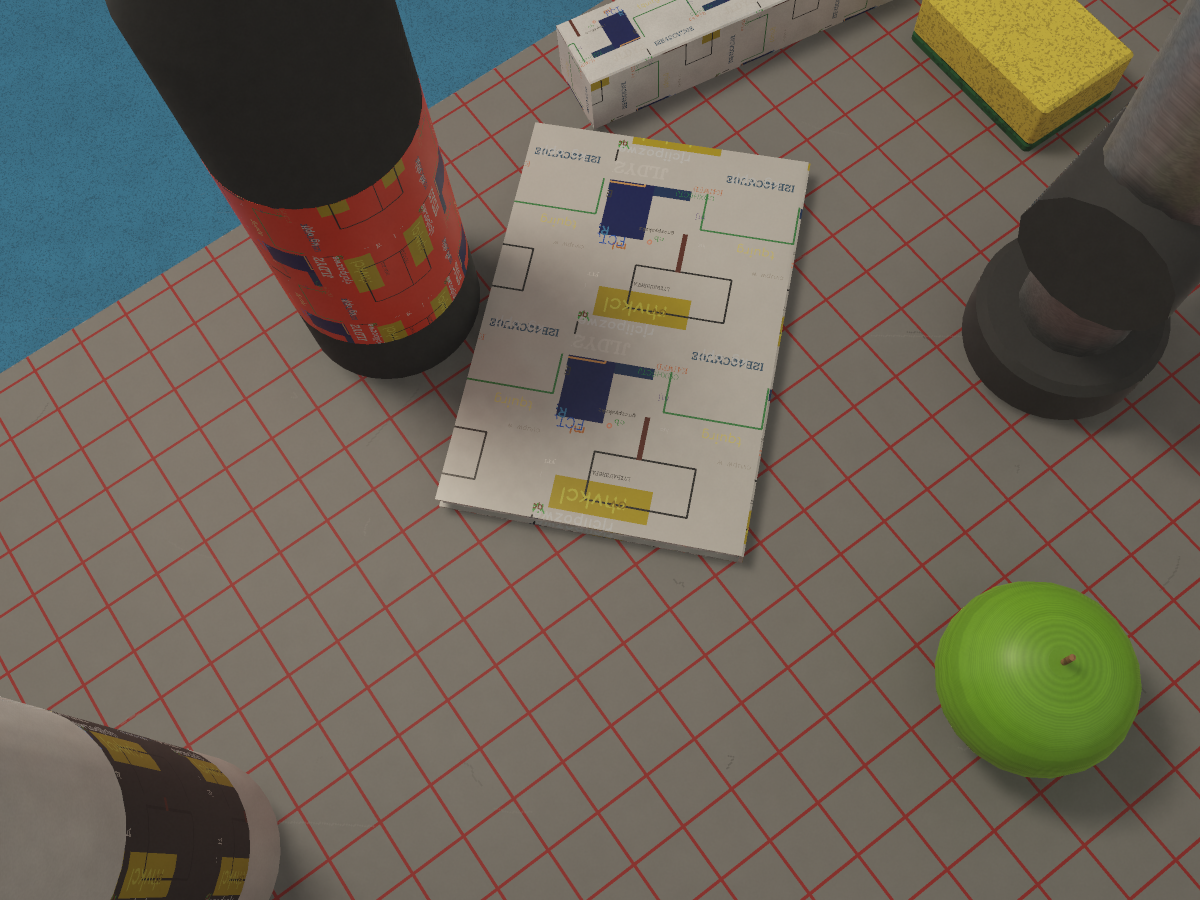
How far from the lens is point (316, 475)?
56.0 centimetres

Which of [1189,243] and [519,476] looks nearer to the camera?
[1189,243]

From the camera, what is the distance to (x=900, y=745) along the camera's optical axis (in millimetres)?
504

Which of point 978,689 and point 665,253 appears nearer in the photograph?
point 978,689

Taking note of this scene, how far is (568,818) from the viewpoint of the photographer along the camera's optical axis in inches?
19.67

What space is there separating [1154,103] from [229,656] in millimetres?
434

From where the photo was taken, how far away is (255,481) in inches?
22.05

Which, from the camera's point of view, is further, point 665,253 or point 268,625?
point 665,253

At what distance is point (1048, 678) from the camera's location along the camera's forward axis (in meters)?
0.44

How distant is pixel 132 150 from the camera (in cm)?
141.0

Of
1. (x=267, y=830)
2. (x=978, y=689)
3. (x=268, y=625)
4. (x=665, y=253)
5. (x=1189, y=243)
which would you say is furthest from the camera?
(x=665, y=253)

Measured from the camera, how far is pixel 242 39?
35.1 cm

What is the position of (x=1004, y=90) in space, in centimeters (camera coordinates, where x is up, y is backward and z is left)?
(18.1, -58.7, -20.3)

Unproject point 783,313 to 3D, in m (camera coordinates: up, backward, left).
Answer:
(0.066, -0.566, -0.089)

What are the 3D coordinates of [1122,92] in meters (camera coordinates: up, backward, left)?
(0.188, -0.613, -0.274)

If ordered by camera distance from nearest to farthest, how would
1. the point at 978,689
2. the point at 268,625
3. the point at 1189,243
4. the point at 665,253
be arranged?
the point at 1189,243 → the point at 978,689 → the point at 268,625 → the point at 665,253

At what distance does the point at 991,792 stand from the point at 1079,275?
0.715ft

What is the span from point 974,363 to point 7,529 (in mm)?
467

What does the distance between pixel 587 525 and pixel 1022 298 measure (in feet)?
0.73

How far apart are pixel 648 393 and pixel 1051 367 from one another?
0.18 meters

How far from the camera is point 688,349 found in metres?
0.56

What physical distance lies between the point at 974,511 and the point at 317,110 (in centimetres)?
33.7

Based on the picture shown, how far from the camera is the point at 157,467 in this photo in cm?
56.5
